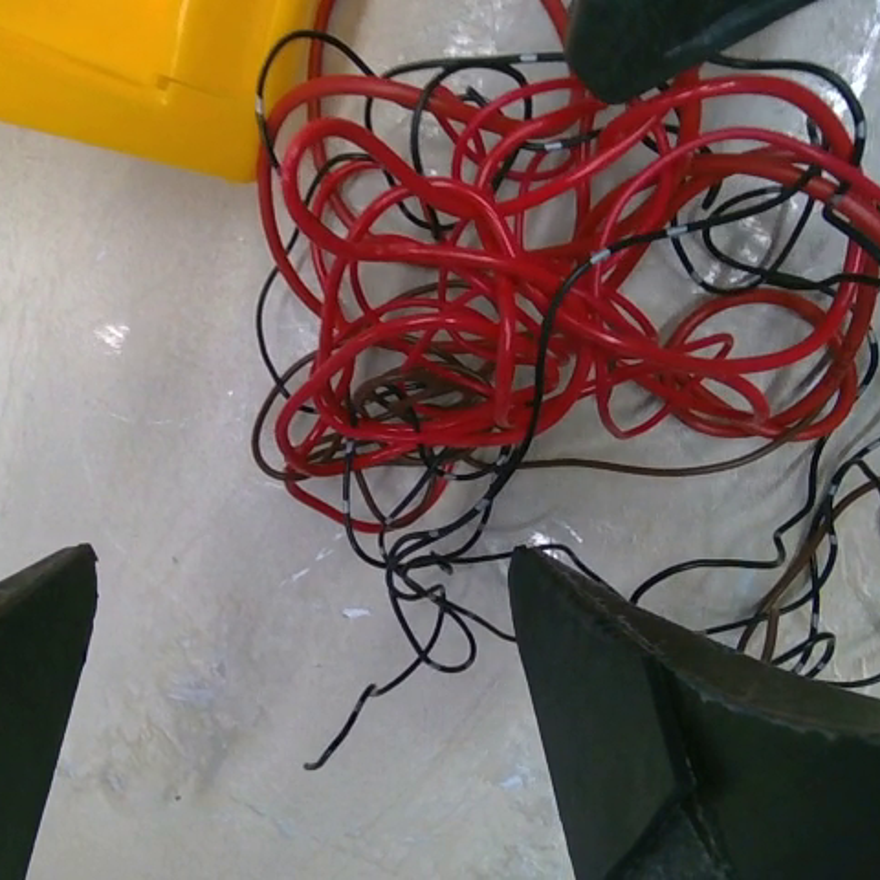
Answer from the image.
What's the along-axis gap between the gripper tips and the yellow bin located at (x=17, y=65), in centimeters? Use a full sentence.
In the gripper's forward direction, the gap from the tips to the yellow bin located at (x=17, y=65) measures 4.4 cm.
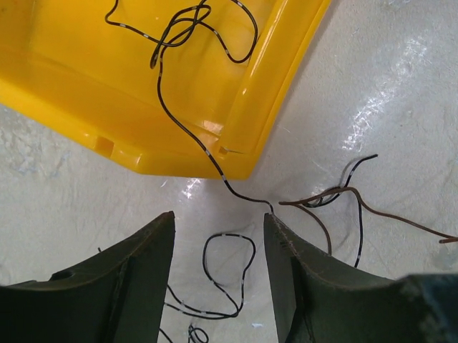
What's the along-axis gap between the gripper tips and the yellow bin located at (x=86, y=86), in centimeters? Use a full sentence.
In the gripper's forward direction, the gap from the tips to the yellow bin located at (x=86, y=86) measures 5.8 cm.
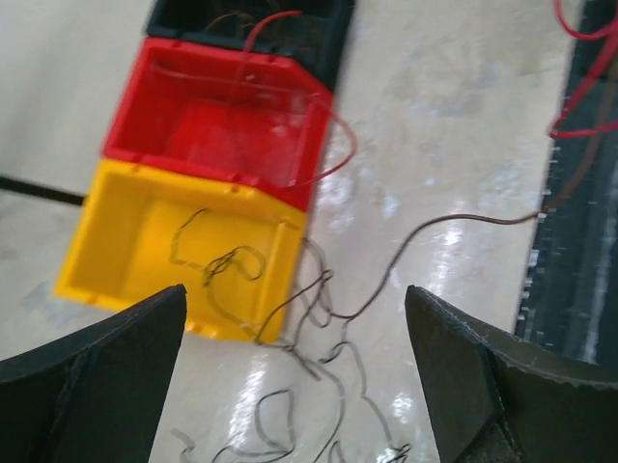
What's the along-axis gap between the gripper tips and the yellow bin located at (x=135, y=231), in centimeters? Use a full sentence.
In the gripper's forward direction, the gap from the tips to the yellow bin located at (x=135, y=231) measures 17.2 cm.
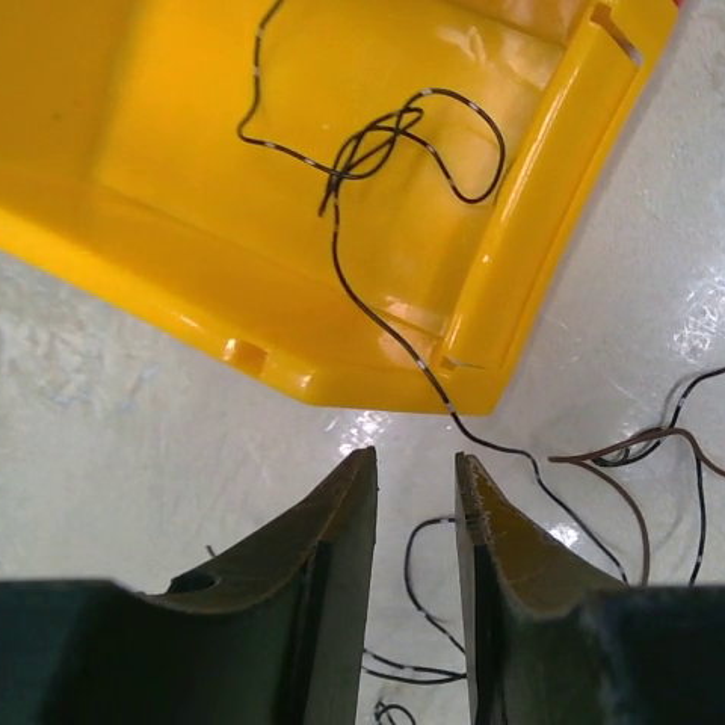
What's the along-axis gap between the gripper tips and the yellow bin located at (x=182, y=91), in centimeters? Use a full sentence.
In the gripper's forward direction, the gap from the tips to the yellow bin located at (x=182, y=91) measures 12.4 cm.
